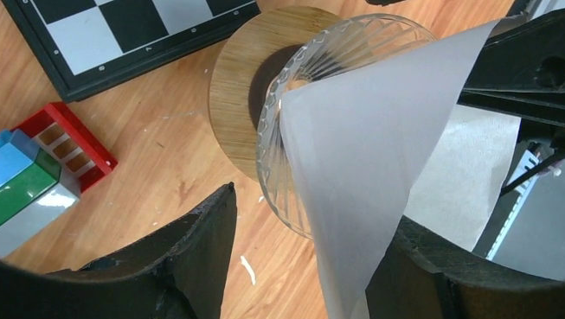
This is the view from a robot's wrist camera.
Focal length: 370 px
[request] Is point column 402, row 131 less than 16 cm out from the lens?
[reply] Yes.
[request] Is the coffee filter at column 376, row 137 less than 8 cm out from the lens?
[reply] No.
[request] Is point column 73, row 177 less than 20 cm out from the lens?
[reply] No.
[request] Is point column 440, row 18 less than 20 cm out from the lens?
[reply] No.
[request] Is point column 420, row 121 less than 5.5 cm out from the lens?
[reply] No.
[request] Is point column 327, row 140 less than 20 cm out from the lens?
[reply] Yes.
